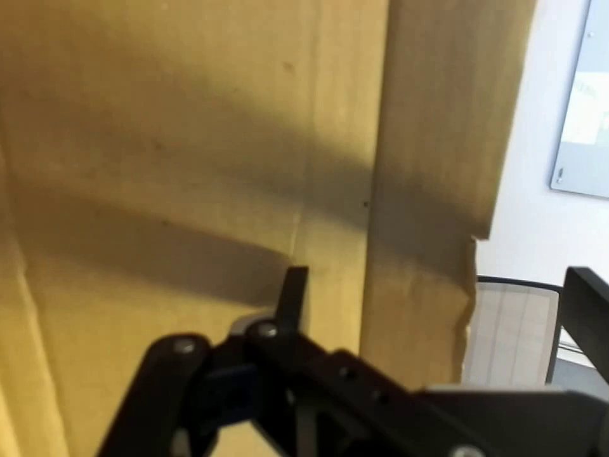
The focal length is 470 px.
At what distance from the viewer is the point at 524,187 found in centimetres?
267.6

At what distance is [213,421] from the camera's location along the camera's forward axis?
0.377 ft

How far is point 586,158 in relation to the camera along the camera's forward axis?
8.115 ft

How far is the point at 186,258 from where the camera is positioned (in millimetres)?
160

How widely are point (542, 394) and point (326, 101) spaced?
10.8 cm

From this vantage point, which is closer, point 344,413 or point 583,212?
point 344,413

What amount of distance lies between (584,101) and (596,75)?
14.4 cm

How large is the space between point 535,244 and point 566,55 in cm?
108.7

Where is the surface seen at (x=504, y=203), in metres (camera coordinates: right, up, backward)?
(1.221, 0.154, -2.754)

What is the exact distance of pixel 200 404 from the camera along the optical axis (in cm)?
10.7

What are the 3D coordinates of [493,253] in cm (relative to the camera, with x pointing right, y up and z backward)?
(116.8, -15.5, -279.1)

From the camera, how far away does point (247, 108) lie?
149mm

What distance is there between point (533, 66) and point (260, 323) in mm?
3020

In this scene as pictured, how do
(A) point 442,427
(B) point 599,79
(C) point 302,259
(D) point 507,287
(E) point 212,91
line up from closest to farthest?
1. (A) point 442,427
2. (E) point 212,91
3. (C) point 302,259
4. (D) point 507,287
5. (B) point 599,79

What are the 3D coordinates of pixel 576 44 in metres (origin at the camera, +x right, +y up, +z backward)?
(1.521, 1.031, -2.489)

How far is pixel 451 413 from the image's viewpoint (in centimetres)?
8.7

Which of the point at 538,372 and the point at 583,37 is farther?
the point at 583,37

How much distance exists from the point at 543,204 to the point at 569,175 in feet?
0.70

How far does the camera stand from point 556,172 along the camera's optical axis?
2.57 m

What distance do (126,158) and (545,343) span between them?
126.1cm

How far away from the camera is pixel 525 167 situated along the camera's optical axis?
2.67 meters

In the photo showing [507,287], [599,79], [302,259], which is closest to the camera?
[302,259]

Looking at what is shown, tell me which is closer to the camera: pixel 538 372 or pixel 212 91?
pixel 212 91
